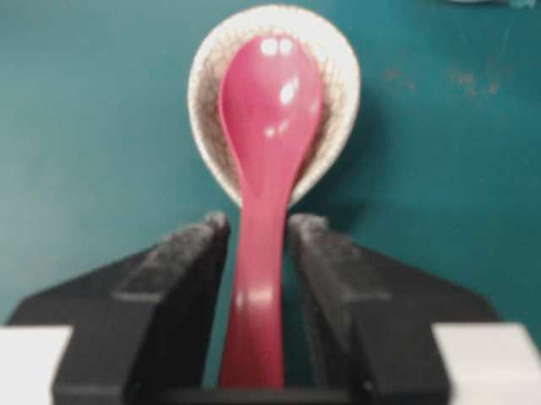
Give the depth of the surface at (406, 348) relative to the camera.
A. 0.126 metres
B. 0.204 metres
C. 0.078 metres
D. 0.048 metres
C
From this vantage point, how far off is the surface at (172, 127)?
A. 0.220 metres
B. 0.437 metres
A
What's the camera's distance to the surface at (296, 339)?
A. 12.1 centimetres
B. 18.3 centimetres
B
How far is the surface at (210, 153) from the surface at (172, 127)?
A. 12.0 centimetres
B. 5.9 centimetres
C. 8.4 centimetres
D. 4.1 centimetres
D
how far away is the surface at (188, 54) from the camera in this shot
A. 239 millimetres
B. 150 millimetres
A
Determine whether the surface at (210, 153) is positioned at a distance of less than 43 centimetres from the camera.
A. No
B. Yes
B
